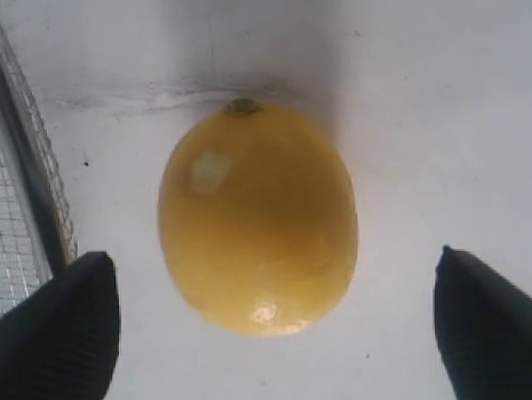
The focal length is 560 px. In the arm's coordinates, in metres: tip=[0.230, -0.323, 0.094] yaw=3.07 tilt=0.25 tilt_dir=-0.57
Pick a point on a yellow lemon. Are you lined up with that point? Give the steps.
Yellow lemon: at (257, 217)
Going straight down, the gripper lands at: (288, 264)
Error right in the picture ~ -0.008 m
Error up in the picture ~ 0.010 m
Picture right, in the arm's axes = (cos(yaw), sin(yaw)) = (cos(3.07), sin(3.07)) = (-0.997, 0.072)
Picture up, in the arm's axes = (-sin(yaw), cos(yaw)) = (-0.072, -0.997)
Move = error right * picture right + error up * picture up = -0.008 * (-0.997, 0.072) + 0.010 * (-0.072, -0.997) = (0.007, -0.011) m
New position = tip + move = (0.230, -0.323) + (0.007, -0.011) = (0.237, -0.334) m
Distance to move = sqrt(0.007**2 + (-0.011)**2) = 0.013 m
Lined up (within 0.02 m)? 0.013 < 0.02, so yes
